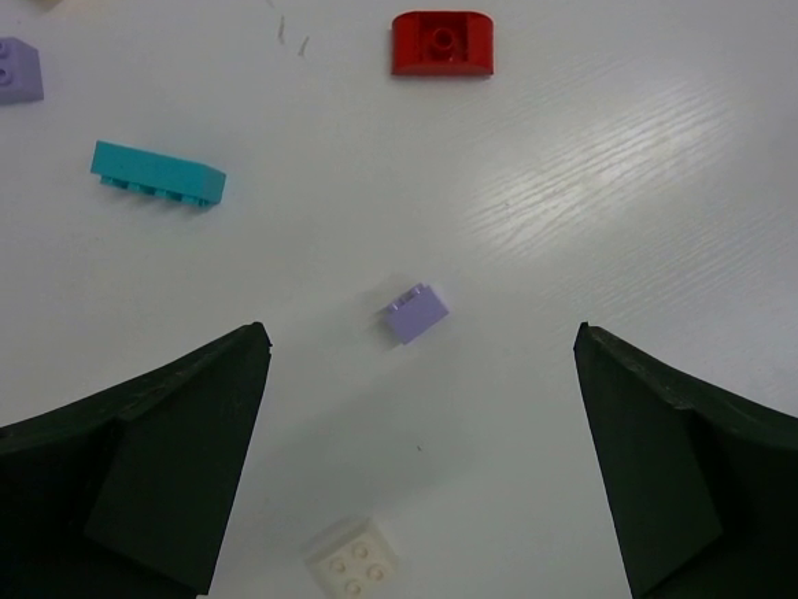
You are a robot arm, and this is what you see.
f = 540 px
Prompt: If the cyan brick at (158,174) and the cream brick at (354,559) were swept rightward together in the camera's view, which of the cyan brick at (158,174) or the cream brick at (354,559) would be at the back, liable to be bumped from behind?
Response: The cyan brick.

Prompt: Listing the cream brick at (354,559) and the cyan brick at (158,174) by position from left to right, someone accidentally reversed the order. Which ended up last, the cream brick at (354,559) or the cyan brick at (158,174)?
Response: The cyan brick.

